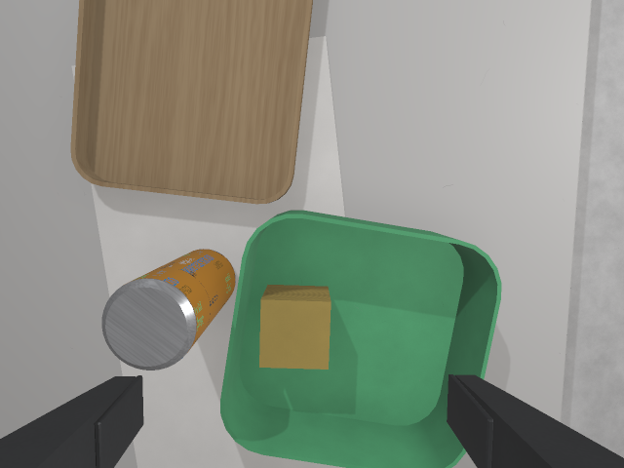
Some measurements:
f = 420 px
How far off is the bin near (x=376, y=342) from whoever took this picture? It's 14.5 inches away.
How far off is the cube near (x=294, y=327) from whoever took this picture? It's 12.3 inches away.
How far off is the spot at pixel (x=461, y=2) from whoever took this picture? It's 13.6 inches away.
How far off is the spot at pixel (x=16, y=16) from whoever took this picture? It's 13.6 inches away.
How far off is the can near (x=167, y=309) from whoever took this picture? It's 9.1 inches away.
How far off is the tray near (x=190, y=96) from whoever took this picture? It's 13.7 inches away.
